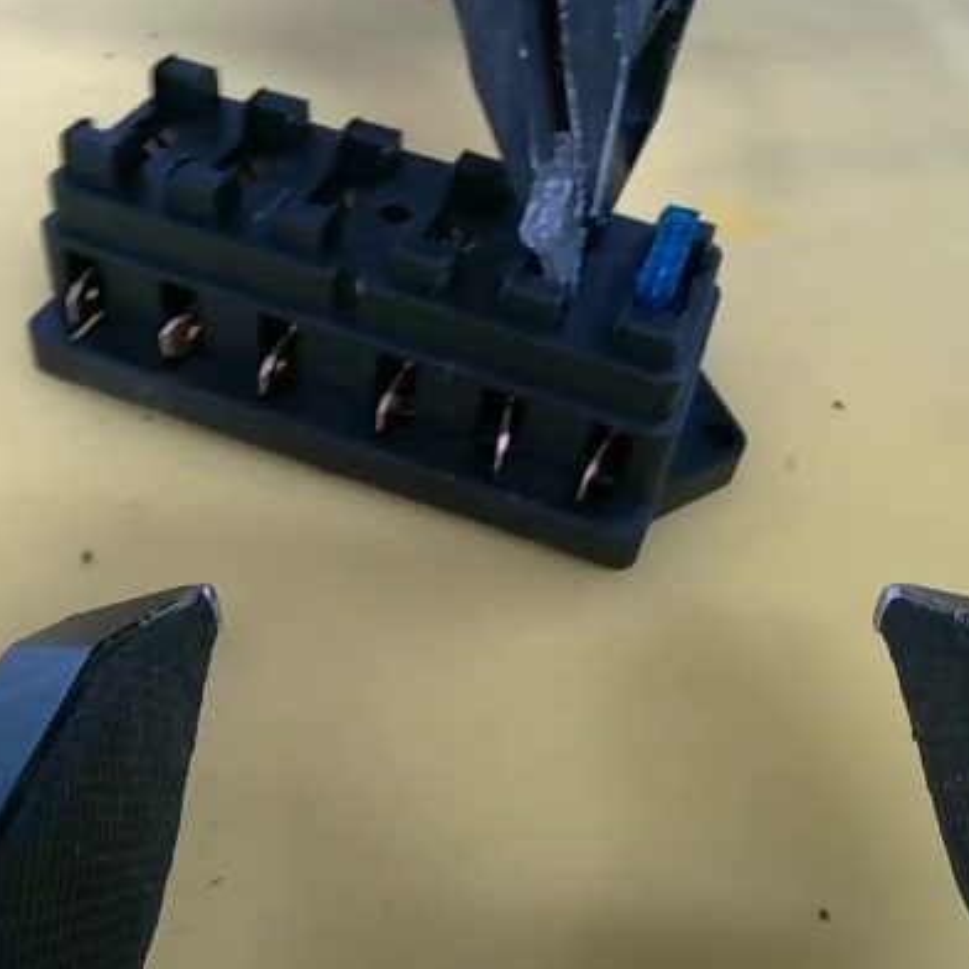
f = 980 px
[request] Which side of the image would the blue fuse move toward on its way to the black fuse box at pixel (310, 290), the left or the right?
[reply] left
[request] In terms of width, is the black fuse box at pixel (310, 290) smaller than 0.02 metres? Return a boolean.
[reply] false
